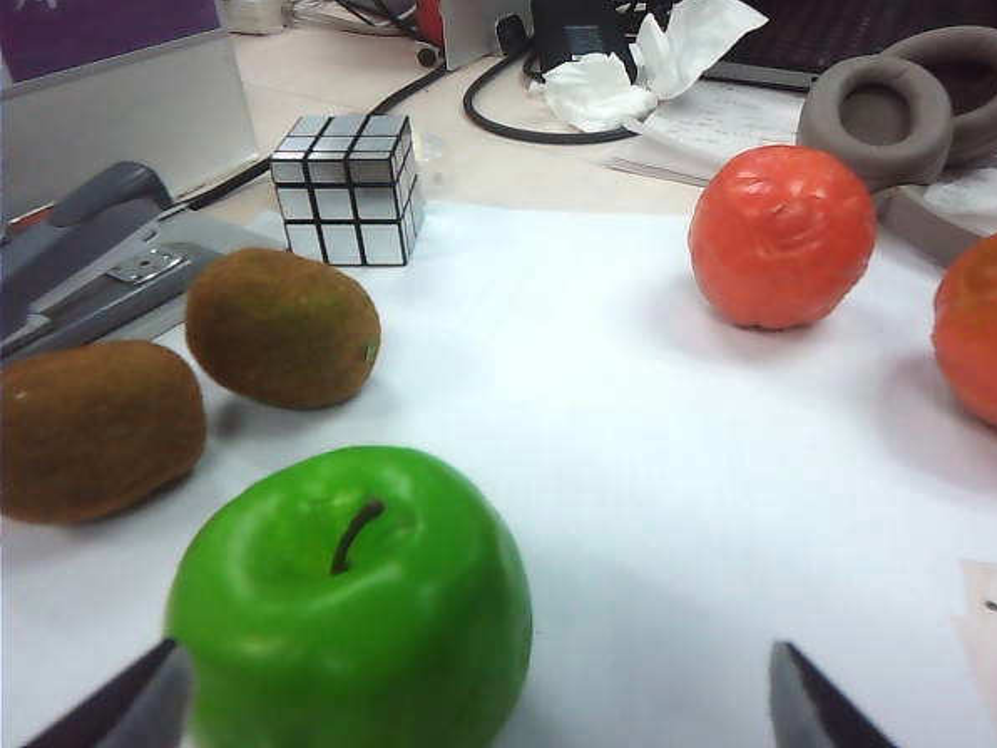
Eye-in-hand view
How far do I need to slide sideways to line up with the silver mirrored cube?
Left: 90mm.
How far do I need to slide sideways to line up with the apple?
Left: 30mm.
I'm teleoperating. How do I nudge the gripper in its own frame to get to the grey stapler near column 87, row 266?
Left: 190mm, down: 49mm and forward: 236mm.
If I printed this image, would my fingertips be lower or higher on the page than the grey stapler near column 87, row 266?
Lower.
